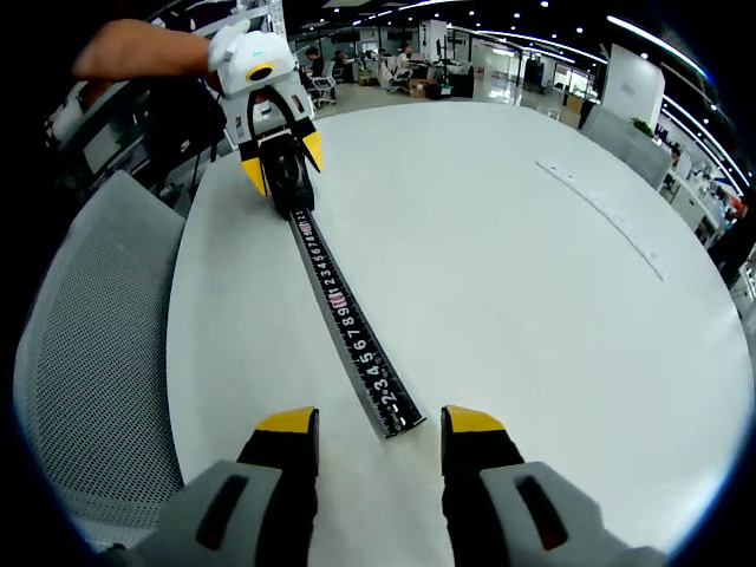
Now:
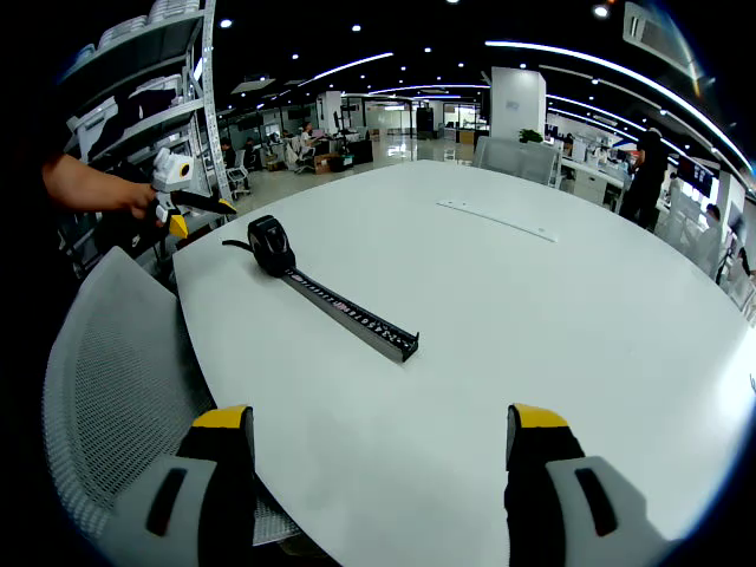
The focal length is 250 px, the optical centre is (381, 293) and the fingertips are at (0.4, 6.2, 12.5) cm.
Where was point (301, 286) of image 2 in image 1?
[304, 244]
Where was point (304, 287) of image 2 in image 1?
[306, 247]
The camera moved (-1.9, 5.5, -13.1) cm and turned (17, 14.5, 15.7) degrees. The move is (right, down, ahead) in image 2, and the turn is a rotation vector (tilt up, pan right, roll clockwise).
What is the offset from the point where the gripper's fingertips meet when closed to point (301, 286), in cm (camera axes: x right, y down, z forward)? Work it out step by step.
Same point in image 1: (304, 244)
Lens distortion: small
Corrected for the turn = (304, 244) rotated by (-17, -14.5, -15.7) degrees = (226, 352)
Parallax in x = 226 − 301 = -75 px
Pixels from centre = 226 − 381 = -155 px
Depth = (focal length × move right − pixels from centre × move ahead) ÷ parallax = (250 × (-1.9) − (-155) × (-13.1)) ÷ (-75) = (-475 − 2030.5) ÷ (-75) = -2505.5 ÷ (-75) = 33.4 cm
Right of the camera ≈ -11.0 cm
Down from the camera ≈ -0.9 cm
Offset = (right, down, depth) − fingertips = (-11.0, -0.9, 33.4) − (0.4, 6.2, 12.5) = (-11.4, -7.1, 20.9) cm
Between the fingers? no
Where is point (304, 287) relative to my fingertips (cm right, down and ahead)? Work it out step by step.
Same point in image 1: (306, 247)
Lens distortion: small
Corrected for the turn = (306, 247) rotated by (-17, -14.5, -15.7) degrees = (229, 355)
Parallax in x = 229 − 304 = -75 px
Pixels from centre = 229 − 381 = -152 px
Depth = (focal length × move right − pixels from centre × move ahead) ÷ parallax = (250 × (-1.9) − (-152) × (-13.1)) ÷ (-75) = (-475 − 1991.2) ÷ (-75) = -2466.2 ÷ (-75) = 32.9 cm
Right of the camera ≈ -10.5 cm
Down from the camera ≈ -0.7 cm
Offset = (right, down, depth) − fingertips = (-10.5, -0.7, 32.9) − (0.4, 6.2, 12.5) = (-10.9, -6.9, 20.4) cm
Between the fingers? no
